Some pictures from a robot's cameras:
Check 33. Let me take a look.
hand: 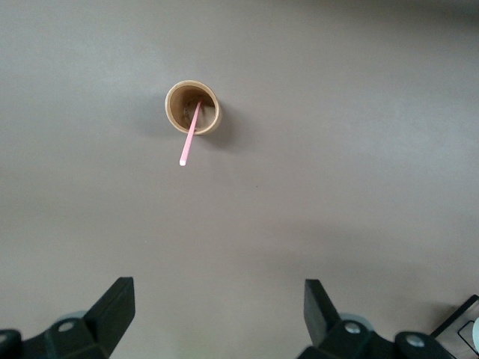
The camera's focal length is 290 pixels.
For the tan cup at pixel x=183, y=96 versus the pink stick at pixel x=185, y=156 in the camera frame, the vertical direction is up.
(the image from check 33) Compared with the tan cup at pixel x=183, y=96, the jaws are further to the right in the image.
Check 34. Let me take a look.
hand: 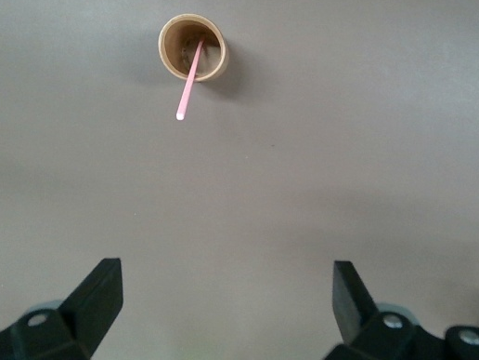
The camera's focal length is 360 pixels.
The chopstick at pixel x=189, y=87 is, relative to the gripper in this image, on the left.
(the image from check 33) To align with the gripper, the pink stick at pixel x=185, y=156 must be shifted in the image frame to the right.
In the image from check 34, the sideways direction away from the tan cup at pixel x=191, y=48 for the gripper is right.
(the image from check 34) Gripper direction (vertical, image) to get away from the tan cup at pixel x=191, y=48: down.
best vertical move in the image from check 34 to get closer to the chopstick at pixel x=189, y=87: up
